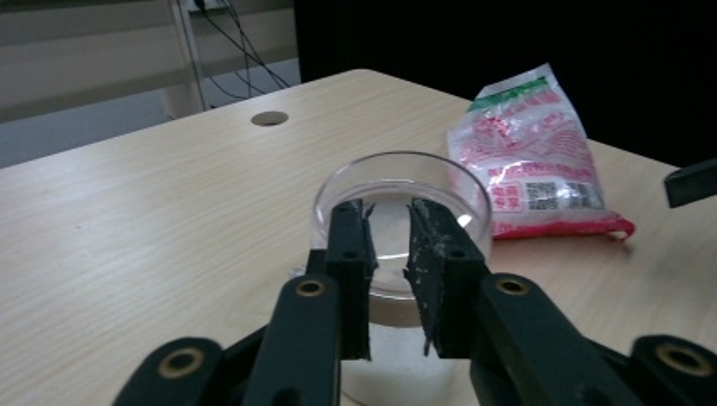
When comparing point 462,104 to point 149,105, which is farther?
point 149,105

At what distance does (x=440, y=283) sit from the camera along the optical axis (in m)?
0.079

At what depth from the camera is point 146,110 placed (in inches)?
64.18

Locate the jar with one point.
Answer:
(403, 222)

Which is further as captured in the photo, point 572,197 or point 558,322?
point 572,197

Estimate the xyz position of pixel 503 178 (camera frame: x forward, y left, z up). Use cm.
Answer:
(28.2, -11.1, 1.9)

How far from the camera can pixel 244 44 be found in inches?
59.73

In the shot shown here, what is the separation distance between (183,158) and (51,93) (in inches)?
50.86

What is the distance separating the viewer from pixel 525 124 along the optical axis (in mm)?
344

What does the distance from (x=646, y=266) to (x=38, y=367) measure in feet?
1.337

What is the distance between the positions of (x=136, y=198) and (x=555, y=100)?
0.407m

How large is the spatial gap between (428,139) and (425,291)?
0.369 metres

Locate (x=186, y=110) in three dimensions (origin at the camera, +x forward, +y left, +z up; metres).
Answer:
(1.572, 0.739, 0.398)

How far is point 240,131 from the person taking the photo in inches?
18.07

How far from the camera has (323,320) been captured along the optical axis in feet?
0.204

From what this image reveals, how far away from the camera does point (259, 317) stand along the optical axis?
237 mm

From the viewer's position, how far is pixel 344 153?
41.1 centimetres
